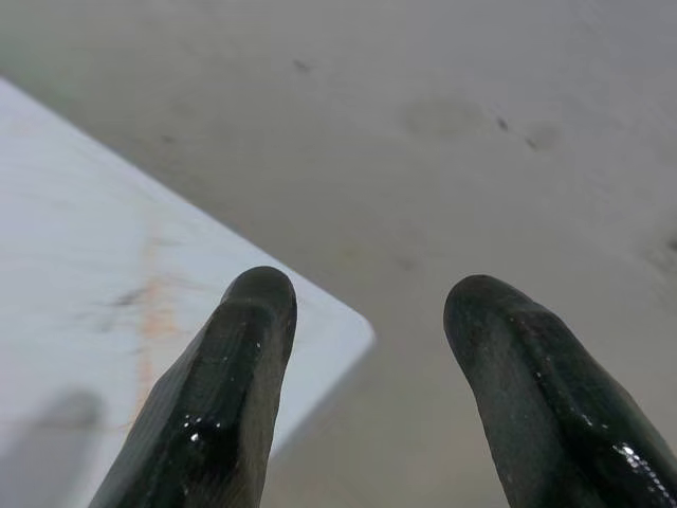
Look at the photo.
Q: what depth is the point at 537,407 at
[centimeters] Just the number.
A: 6.4
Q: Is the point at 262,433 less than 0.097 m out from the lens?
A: yes
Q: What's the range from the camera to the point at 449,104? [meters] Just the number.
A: 0.441
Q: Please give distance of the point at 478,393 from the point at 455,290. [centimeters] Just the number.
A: 2.5
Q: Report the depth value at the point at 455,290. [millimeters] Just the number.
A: 102
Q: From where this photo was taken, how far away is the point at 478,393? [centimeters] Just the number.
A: 8.7
